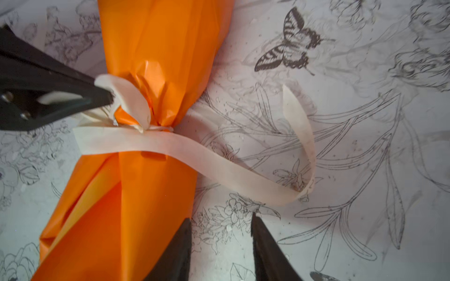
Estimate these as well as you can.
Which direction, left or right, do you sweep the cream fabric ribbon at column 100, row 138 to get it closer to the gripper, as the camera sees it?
Right

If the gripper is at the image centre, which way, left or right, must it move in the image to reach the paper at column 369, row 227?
Right

